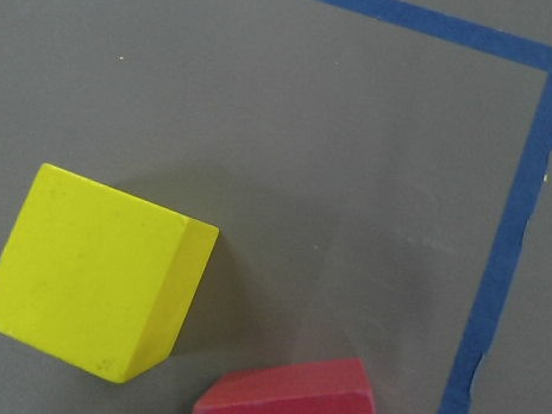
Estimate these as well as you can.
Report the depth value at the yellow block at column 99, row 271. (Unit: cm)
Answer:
I'd estimate 15.7 centimetres.
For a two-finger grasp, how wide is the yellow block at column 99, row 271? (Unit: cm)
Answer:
About 6.3 centimetres.
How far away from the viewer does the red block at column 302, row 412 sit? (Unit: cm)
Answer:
It's roughly 14.3 centimetres from the lens.
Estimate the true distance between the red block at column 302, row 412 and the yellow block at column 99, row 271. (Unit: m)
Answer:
My estimate is 0.068 metres.
